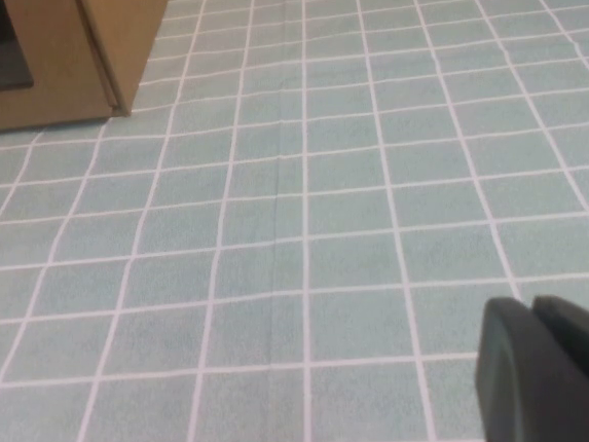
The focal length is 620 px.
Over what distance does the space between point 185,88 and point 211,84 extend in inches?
0.78

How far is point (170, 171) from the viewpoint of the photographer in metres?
0.39

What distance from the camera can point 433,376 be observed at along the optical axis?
0.26m

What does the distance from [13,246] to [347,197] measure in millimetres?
194

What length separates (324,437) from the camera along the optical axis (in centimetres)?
24.3

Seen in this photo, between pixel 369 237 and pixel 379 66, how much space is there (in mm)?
186

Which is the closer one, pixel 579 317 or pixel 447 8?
pixel 579 317

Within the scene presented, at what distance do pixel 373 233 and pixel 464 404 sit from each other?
107 mm

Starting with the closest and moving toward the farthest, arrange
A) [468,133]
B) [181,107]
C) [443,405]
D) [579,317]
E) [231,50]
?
[579,317]
[443,405]
[468,133]
[181,107]
[231,50]

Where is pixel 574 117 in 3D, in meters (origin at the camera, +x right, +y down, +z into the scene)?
(0.170, -0.063, 0.383)

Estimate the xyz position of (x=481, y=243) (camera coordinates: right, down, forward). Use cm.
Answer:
(9.3, 1.1, 31.2)

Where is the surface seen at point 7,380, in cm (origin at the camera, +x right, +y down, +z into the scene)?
(-13.1, 7.3, 28.4)

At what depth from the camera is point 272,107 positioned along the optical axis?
437mm

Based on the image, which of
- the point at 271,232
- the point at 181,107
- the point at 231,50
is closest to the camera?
the point at 271,232

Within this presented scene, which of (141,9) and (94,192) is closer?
(94,192)

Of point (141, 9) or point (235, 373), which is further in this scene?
point (141, 9)

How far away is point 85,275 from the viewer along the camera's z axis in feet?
1.08

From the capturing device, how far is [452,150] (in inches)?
14.69

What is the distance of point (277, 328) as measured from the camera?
287 mm

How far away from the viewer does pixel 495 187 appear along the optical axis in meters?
0.34

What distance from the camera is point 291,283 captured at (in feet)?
1.01

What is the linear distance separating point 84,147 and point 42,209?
0.210 feet

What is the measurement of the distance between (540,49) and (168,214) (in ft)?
0.95
